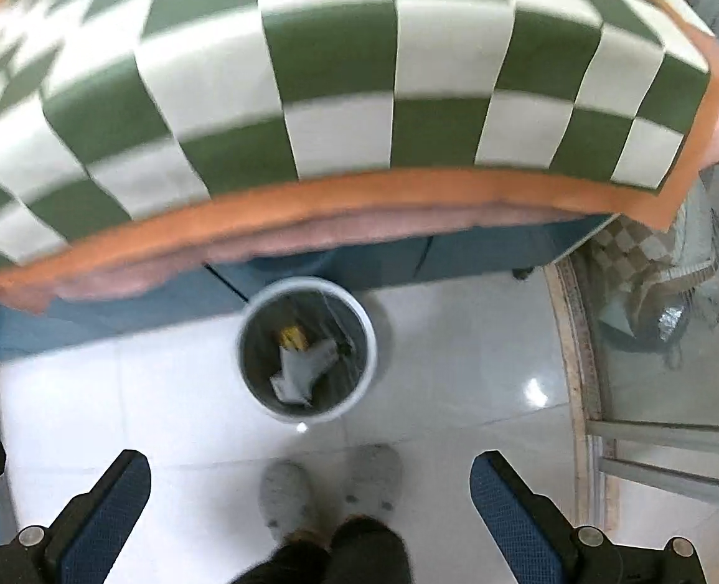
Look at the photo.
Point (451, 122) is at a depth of 26.6 cm.
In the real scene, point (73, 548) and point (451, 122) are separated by 31.3 cm, point to point.
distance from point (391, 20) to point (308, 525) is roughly 88.2 cm
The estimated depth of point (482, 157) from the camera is 30.8 cm.
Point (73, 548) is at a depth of 5.1 cm.
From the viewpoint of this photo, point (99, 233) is 29.5 cm away.
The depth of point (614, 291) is 78.9 cm.
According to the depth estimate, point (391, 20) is 18.0 cm from the camera.
